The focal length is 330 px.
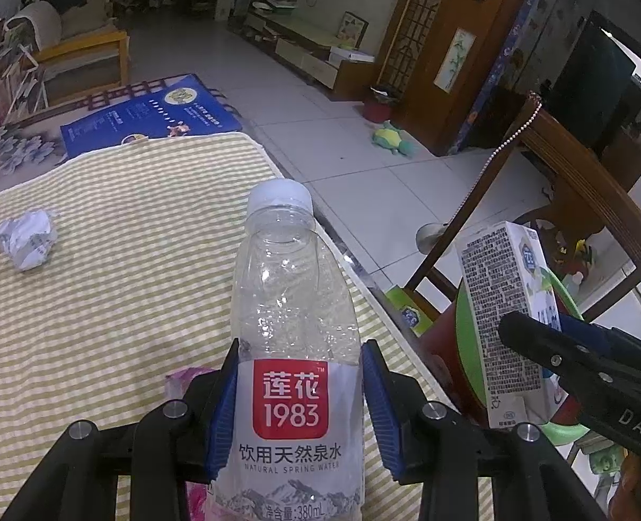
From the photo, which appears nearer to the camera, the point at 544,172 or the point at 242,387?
the point at 242,387

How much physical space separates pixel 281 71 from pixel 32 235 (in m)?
2.890

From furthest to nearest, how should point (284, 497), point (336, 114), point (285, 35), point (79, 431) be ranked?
1. point (285, 35)
2. point (336, 114)
3. point (284, 497)
4. point (79, 431)

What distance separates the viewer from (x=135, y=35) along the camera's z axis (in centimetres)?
274.5

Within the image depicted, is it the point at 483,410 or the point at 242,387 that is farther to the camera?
the point at 483,410

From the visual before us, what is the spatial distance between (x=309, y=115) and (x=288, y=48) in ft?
3.489

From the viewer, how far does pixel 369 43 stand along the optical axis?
2288 millimetres

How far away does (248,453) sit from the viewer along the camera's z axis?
3.35 inches

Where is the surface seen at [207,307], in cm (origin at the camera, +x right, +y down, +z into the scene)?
(-9.8, 4.1, 27.2)

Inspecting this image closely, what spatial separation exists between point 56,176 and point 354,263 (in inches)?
15.45

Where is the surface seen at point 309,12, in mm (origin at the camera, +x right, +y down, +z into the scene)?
(-80, -2556, 2658)

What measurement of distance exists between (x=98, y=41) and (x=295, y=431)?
202.7 cm

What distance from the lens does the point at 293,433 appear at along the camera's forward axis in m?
0.089

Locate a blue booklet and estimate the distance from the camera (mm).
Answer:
(157, 116), 422 mm

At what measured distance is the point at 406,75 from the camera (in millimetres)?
2111

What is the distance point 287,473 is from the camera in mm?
84

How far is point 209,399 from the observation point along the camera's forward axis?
82 mm

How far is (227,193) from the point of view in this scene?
1.189ft

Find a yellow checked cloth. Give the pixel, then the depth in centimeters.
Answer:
(40, 362), 19.0 centimeters
